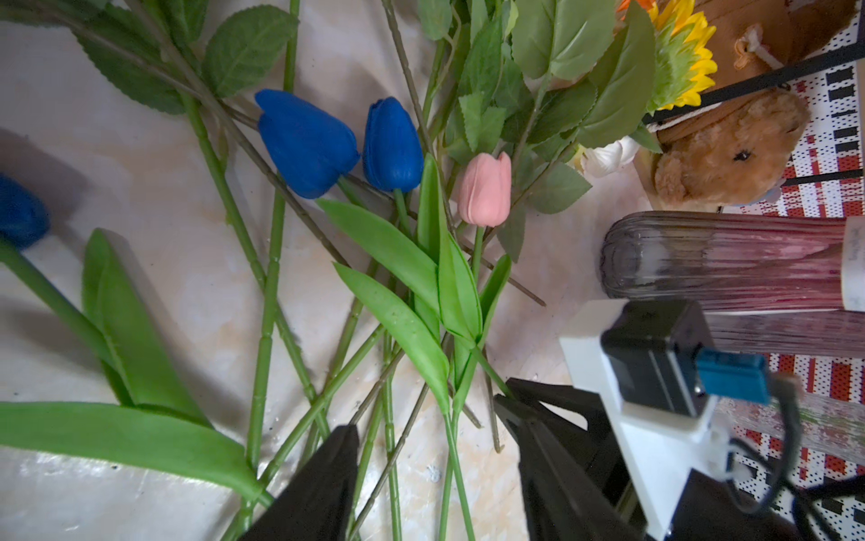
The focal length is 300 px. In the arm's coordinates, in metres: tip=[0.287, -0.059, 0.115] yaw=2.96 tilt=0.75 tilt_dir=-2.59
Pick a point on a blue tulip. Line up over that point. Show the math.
Blue tulip: pixel (311, 143)
Spot straight below the gripper: (344, 363)
Gap right in the picture ~ -0.025 m
Gap up in the picture ~ 0.099 m
Picture right, in the arm's axes = (cos(yaw), sin(yaw)) = (cos(2.96), sin(2.96)) = (-0.984, 0.181)
Picture up, in the arm's axes = (-sin(yaw), cos(yaw)) = (-0.181, -0.984)
Move = gap right * picture right + gap up * picture up = -0.025 * (-0.984, 0.181) + 0.099 * (-0.181, -0.984) = (0.007, -0.102) m
New position = tip + move = (0.287, -0.059) + (0.007, -0.102) = (0.294, -0.161) m
Distance to move = sqrt(0.007**2 + (-0.102)**2) = 0.102 m
Lined up before the move (within 0.02 m)? 0.102 >= 0.02, so no
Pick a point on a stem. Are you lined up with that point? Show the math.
Stem: pixel (85, 327)
Spot straight below the gripper: (344, 363)
Gap right in the picture ~ -0.097 m
Gap up in the picture ~ 0.031 m
Picture right, in the arm's axes = (cos(yaw), sin(yaw)) = (cos(2.96), sin(2.96)) = (-0.984, 0.181)
Picture up, in the arm's axes = (-sin(yaw), cos(yaw)) = (-0.181, -0.984)
Move = gap right * picture right + gap up * picture up = -0.097 * (-0.984, 0.181) + 0.031 * (-0.181, -0.984) = (0.090, -0.048) m
New position = tip + move = (0.287, -0.059) + (0.090, -0.048) = (0.377, -0.107) m
Distance to move = sqrt(0.090**2 + (-0.048)**2) = 0.102 m
Lined up (within 0.02 m)? 0.102 >= 0.02, so no
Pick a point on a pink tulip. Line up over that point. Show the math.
Pink tulip: pixel (484, 190)
Spot straight below the gripper: (344, 363)
Gap right in the picture ~ 0.073 m
Gap up in the picture ~ 0.094 m
Picture right, in the arm's axes = (cos(yaw), sin(yaw)) = (cos(2.96), sin(2.96)) = (-0.984, 0.181)
Picture up, in the arm's axes = (-sin(yaw), cos(yaw)) = (-0.181, -0.984)
Move = gap right * picture right + gap up * picture up = 0.073 * (-0.984, 0.181) + 0.094 * (-0.181, -0.984) = (-0.089, -0.079) m
New position = tip + move = (0.287, -0.059) + (-0.089, -0.079) = (0.198, -0.138) m
Distance to move = sqrt((-0.089)**2 + (-0.079)**2) = 0.119 m
Lined up before the move (within 0.02 m)? 0.119 >= 0.02, so no
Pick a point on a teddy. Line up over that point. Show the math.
Teddy: pixel (725, 156)
Spot straight below the gripper: (344, 363)
Gap right in the picture ~ 0.385 m
Gap up in the picture ~ 0.159 m
Picture right, in the arm's axes = (cos(yaw), sin(yaw)) = (cos(2.96), sin(2.96)) = (-0.984, 0.181)
Picture up, in the arm's axes = (-sin(yaw), cos(yaw)) = (-0.181, -0.984)
Move = gap right * picture right + gap up * picture up = 0.385 * (-0.984, 0.181) + 0.159 * (-0.181, -0.984) = (-0.408, -0.087) m
New position = tip + move = (0.287, -0.059) + (-0.408, -0.087) = (-0.121, -0.146) m
Distance to move = sqrt((-0.408)**2 + (-0.087)**2) = 0.417 m
Lined up before the move (within 0.02 m)? 0.417 >= 0.02, so no
